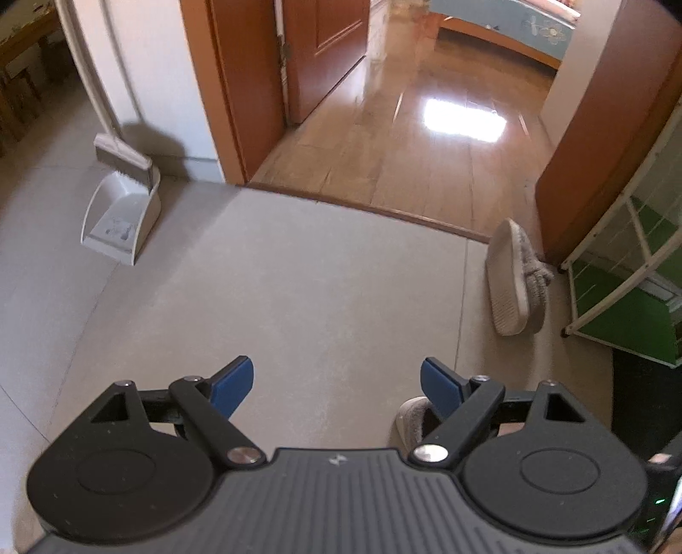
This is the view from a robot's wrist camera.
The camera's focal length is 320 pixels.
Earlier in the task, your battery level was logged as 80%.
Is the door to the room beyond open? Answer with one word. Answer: Yes
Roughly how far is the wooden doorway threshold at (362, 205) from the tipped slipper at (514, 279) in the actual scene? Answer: Around 376 millimeters
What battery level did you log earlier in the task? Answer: 80%
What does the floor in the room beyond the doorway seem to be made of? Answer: It seems to be made of wood.
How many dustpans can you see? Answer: One dustpan
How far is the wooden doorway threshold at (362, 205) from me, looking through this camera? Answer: Around 720 millimeters
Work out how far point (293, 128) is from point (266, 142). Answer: Around 136 millimeters
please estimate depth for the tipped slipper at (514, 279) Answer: Around 542 millimeters
